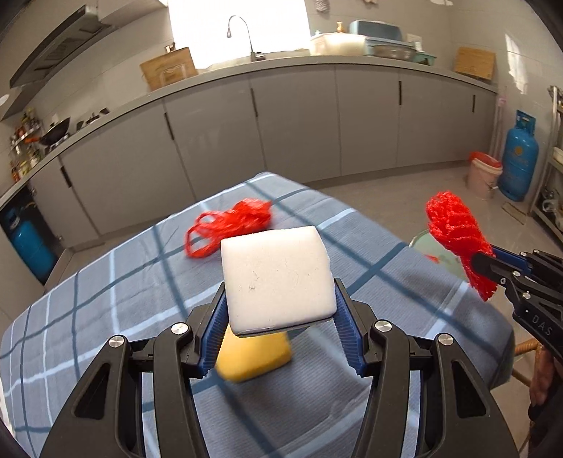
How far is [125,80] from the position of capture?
41.83 inches

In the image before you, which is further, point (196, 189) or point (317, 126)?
point (196, 189)

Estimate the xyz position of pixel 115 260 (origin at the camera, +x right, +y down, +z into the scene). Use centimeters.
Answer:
(-29.9, 5.6, 32.3)

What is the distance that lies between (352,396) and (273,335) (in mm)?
93

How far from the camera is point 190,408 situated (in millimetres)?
41

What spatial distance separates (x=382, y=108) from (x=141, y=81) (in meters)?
1.611

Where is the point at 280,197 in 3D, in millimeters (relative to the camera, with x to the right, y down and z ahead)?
(-1, -57, 402)

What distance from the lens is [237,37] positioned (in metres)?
1.043

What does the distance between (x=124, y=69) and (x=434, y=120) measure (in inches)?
86.55

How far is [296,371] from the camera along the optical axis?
17.6 cm

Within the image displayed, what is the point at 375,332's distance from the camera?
0.237ft

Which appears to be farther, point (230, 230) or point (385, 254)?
point (230, 230)

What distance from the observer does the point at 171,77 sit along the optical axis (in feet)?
3.547

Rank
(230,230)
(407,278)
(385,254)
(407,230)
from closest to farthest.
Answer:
(407,278) → (385,254) → (230,230) → (407,230)

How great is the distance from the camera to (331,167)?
1.232m

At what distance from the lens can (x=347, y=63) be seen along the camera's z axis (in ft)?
2.837

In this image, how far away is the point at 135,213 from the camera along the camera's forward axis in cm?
116.4

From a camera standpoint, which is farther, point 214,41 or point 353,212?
point 214,41

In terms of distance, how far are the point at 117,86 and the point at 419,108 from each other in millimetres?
2091

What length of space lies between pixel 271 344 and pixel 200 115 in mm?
1060

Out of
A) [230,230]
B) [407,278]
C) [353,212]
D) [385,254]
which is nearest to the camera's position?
[407,278]

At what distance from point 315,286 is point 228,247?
0.166 feet

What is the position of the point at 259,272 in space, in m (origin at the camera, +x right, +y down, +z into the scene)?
(-0.011, 0.022, 0.111)
